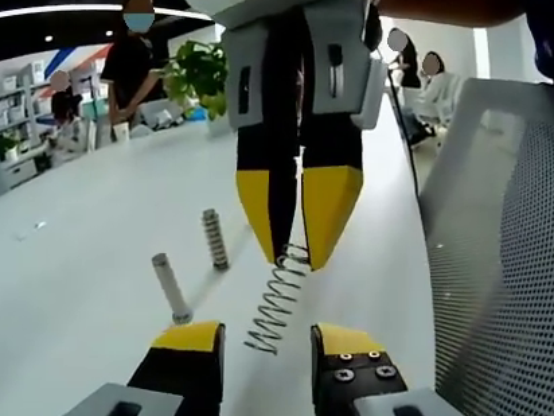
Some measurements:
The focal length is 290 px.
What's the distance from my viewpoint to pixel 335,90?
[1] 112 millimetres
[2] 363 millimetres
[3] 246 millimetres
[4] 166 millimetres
[1] 112 millimetres
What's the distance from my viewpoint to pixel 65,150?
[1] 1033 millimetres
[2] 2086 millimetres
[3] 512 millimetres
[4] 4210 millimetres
[2] 2086 millimetres
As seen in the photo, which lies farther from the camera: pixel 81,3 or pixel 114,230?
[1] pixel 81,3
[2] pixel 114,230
[1] pixel 81,3
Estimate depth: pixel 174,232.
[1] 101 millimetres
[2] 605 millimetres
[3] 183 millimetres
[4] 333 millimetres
[4] 333 millimetres
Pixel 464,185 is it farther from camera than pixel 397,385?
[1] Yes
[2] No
[1] Yes
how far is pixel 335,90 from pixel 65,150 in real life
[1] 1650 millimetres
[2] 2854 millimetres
[2] 2854 millimetres
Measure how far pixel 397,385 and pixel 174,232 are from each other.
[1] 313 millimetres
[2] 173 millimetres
[1] 313 millimetres
